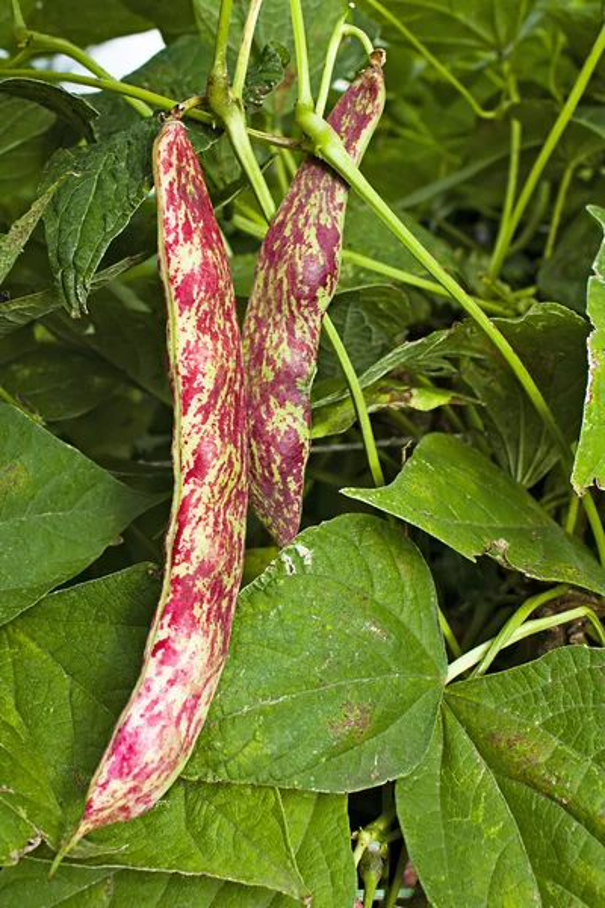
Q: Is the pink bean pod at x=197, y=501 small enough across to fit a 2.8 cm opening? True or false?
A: True.
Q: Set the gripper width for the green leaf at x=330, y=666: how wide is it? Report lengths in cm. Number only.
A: 5.8
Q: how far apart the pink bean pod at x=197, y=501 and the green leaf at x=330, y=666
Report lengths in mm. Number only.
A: 51
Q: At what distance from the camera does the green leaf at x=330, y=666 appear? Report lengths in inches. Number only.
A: 12.4
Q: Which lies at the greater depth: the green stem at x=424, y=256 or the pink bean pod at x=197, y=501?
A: green stem
